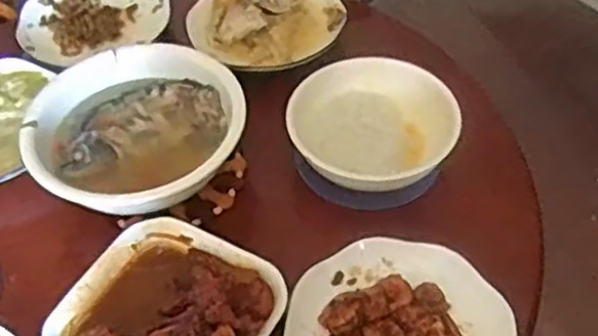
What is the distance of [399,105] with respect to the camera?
2.645 feet

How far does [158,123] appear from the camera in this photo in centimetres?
78.4

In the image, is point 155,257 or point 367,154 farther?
point 367,154

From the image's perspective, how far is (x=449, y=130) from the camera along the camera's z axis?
761 mm

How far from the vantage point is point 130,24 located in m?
0.95

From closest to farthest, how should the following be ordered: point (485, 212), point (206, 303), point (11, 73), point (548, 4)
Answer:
point (206, 303) < point (485, 212) < point (11, 73) < point (548, 4)

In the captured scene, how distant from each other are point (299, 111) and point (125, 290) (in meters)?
0.26

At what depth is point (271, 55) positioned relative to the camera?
2.908 ft

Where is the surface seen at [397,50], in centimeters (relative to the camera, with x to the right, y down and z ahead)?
(11.8, -14.1, 89.8)

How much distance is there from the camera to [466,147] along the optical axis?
768mm

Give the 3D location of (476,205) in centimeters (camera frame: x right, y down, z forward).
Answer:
(17.6, 3.7, 74.7)

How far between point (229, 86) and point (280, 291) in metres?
0.23

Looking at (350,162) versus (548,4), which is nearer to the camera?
(350,162)

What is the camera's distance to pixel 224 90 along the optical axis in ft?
2.56

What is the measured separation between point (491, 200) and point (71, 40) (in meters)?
0.54

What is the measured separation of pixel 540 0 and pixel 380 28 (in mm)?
287

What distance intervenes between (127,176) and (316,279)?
0.21 metres

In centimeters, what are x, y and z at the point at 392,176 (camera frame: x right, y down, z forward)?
(9.2, 0.8, 74.0)

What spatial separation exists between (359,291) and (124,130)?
0.30m

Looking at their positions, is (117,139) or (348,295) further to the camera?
(117,139)

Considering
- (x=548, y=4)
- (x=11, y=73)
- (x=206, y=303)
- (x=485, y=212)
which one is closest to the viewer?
(x=206, y=303)

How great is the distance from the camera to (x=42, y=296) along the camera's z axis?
695 mm

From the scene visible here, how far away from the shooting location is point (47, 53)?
0.89 metres
